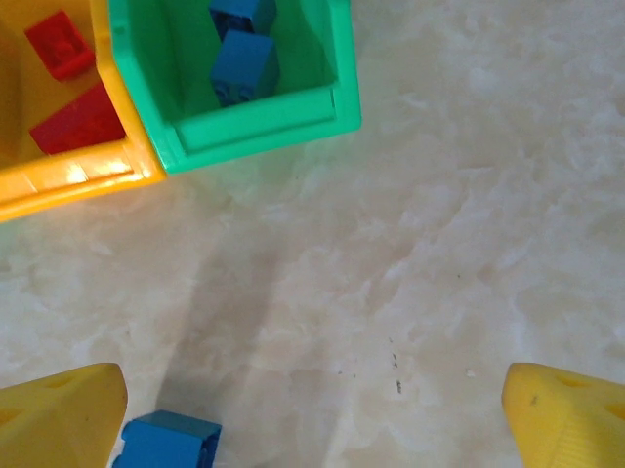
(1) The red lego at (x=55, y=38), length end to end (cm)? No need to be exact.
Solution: 5 centimetres.
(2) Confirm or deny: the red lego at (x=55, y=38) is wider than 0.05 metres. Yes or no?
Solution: No.
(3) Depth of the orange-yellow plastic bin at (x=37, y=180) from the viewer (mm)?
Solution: 220 millimetres.
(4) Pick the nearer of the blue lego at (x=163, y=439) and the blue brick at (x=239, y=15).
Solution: The blue lego.
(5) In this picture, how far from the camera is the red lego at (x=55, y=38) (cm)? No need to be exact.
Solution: 27 centimetres.
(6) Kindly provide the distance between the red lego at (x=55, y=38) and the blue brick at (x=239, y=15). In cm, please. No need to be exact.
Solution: 14 centimetres.
